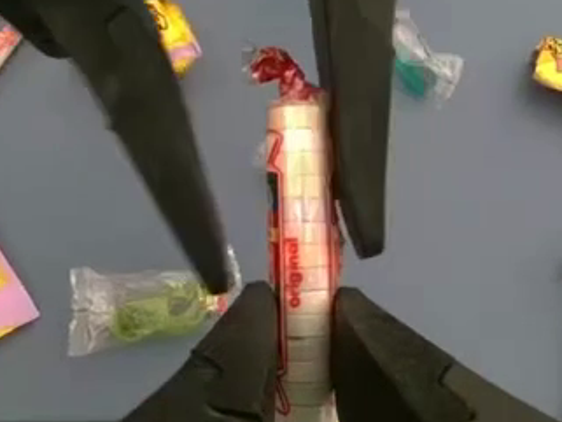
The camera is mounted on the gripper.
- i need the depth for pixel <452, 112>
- 360 millimetres
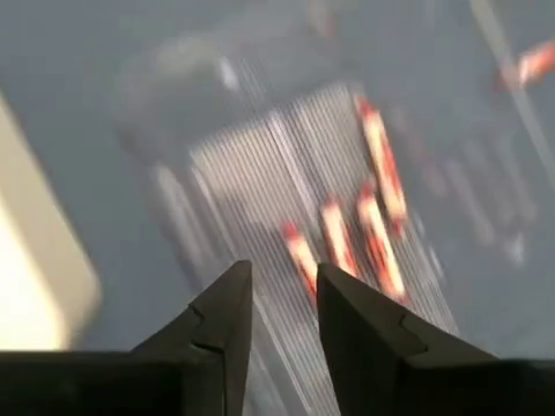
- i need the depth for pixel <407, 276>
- 258 millimetres
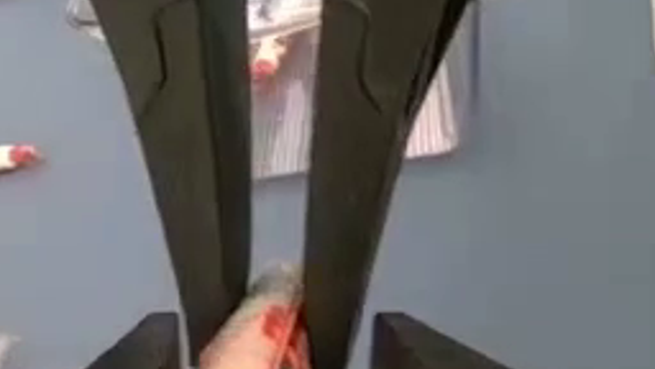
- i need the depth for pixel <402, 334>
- 98 millimetres
